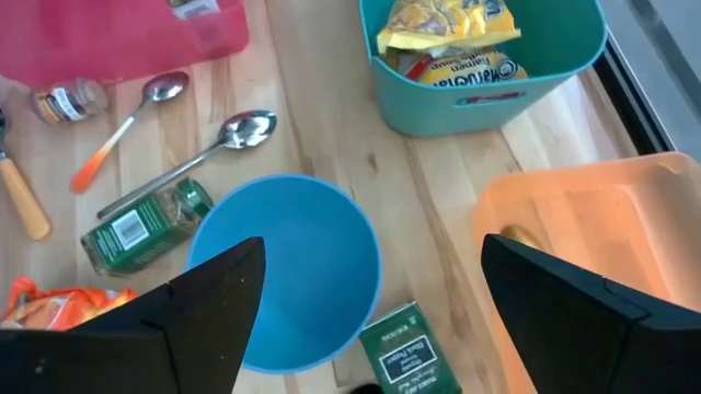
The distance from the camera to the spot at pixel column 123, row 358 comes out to 4.8cm.
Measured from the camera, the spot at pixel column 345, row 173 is 37.1cm away.
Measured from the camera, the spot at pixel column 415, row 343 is 29.5cm away.
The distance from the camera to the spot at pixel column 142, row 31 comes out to 34.6cm.
